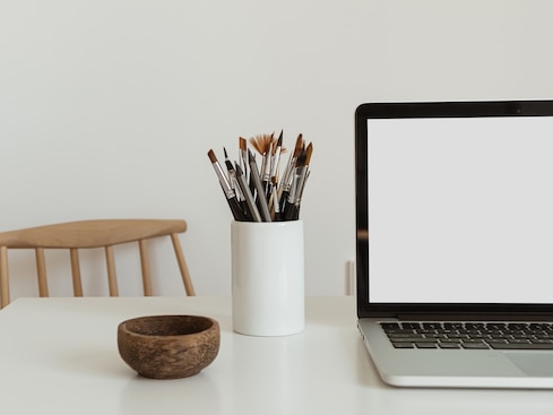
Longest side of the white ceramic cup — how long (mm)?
117 mm
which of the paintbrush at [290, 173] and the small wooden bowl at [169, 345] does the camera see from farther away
the paintbrush
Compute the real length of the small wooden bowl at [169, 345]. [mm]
92 mm
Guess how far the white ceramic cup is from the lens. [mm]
1128 mm
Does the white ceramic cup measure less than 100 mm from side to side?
yes
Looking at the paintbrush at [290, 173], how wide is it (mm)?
10 mm
